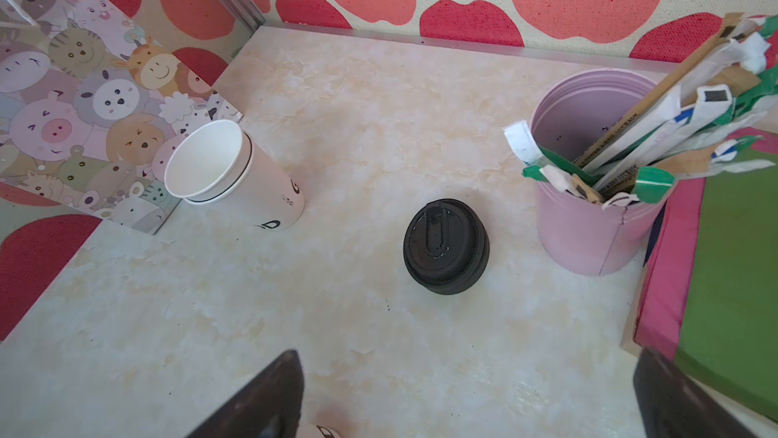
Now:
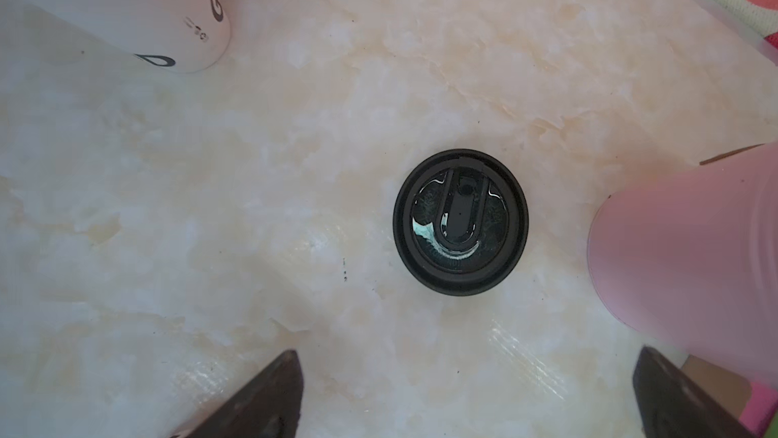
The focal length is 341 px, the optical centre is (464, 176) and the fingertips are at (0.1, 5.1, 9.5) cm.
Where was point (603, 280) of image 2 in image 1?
[556, 251]
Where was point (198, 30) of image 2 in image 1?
[288, 200]
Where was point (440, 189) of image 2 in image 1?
[420, 226]
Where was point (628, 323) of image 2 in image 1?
[582, 272]
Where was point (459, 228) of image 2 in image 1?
[436, 243]
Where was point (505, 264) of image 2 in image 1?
[471, 252]
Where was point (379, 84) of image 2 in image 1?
[385, 191]
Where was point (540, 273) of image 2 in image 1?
[510, 261]
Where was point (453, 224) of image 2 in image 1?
[432, 241]
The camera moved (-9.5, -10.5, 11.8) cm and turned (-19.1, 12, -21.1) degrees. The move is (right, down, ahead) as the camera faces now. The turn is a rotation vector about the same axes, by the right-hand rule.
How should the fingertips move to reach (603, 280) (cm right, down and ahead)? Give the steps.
Same point in image 1: (556, 251)
Lens distortion: small
Corrected for the turn = (556, 251) rotated by (19.1, -12, 21.1) degrees = (471, 151)
Shift in x = 471 - 603 = -132 px
Pixels from centre = 471 - 464 = 7 px
Depth = (focal length * move right - pixels from centre * move ahead) / shift = (341 * (-9.5) - 7 * 11.8) / (-132) = (-3239.5 - 82.6) / (-132) = -3322.1 / (-132) = 25.2 cm
Right of the camera ~ 10.3 cm
Down from the camera ~ 7.2 cm
Offset = (right, down, depth) - fingertips = (10.3, 7.2, 25.2) - (0.1, 5.1, 9.5) = (10.2, 2.1, 15.7) cm
Between the fingers? no
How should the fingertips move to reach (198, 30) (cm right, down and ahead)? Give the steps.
Same point in image 1: (288, 200)
Lens distortion: small, but non-square pixels can throw off triangulation
Depth by eye ~ 22.3 cm
Right of the camera ~ -17.4 cm
Down from the camera ~ -8.9 cm
Offset = (right, down, depth) - fingertips = (-17.4, -8.9, 22.3) - (0.1, 5.1, 9.5) = (-17.5, -14.0, 12.8) cm
Between the fingers? no
